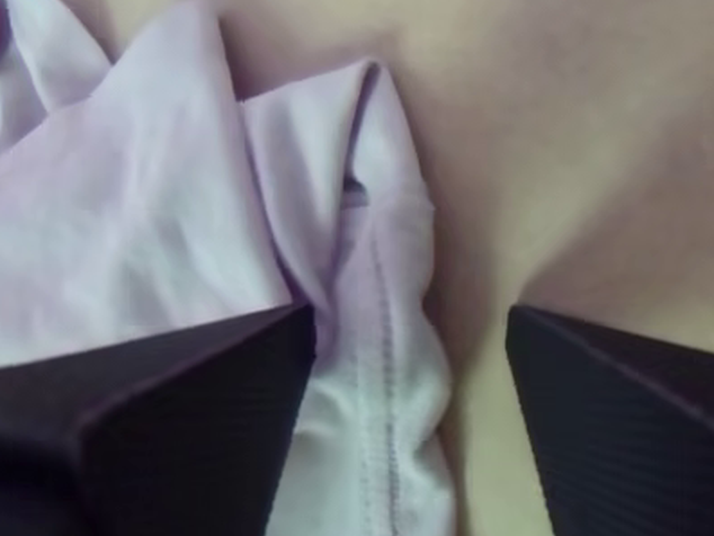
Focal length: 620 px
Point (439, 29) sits 11.6 centimetres from the camera.
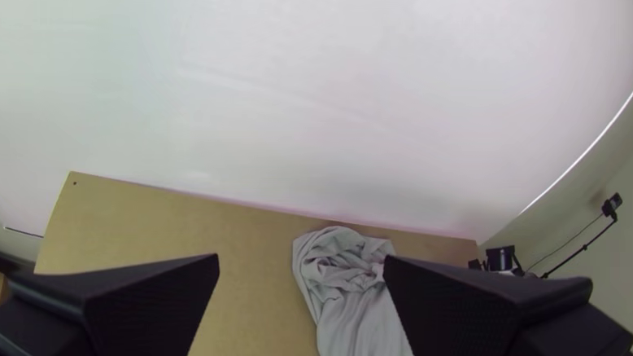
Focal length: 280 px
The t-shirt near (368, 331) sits 47.8 centimetres from the camera.
